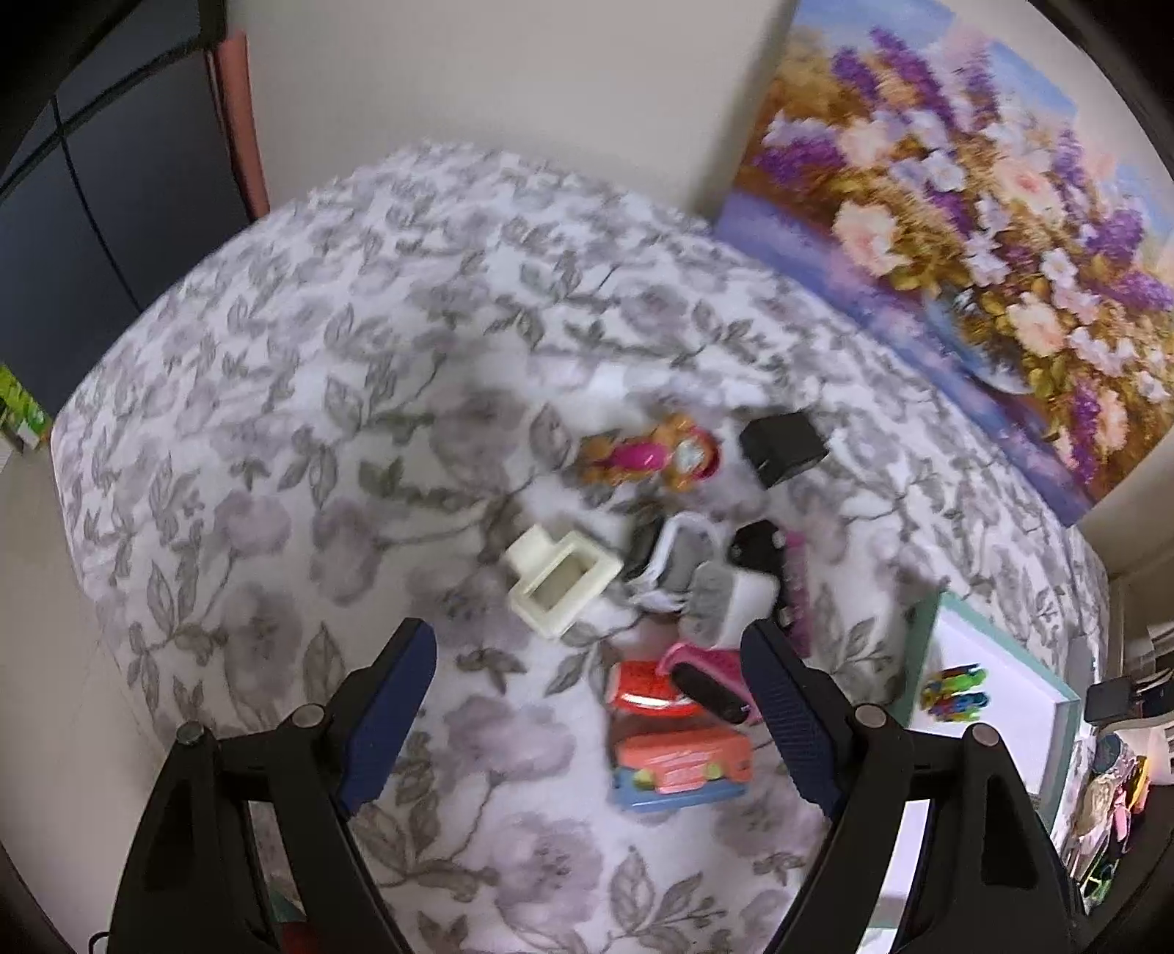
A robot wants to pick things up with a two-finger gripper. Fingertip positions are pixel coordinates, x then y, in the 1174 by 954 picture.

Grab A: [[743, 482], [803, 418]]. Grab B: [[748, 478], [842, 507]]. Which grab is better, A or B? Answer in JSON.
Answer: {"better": "A", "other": "slips"}

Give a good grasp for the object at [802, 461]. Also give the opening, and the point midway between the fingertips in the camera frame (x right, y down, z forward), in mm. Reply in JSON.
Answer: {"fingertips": [[749, 406], [810, 503]], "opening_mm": 83, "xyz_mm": [135, -36, 290]}

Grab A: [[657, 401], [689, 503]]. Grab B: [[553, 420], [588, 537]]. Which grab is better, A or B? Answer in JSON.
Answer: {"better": "A", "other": "slips"}

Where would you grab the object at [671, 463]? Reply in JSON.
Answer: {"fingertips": [[614, 420], [696, 506]]}

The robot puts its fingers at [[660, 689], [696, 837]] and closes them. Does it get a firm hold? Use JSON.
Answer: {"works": false, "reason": "blocked"}

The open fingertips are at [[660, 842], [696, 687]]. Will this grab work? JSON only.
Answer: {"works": false, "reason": "blocked"}

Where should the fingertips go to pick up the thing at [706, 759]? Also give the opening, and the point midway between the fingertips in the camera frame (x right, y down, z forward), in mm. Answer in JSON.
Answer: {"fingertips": [[594, 765], [755, 765]], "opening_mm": 89, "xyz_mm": [49, 136, 201]}

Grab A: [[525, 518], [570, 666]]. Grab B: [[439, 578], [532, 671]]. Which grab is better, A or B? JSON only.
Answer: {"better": "A", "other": "misses"}

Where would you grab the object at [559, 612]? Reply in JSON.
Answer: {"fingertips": [[506, 538], [600, 625]]}

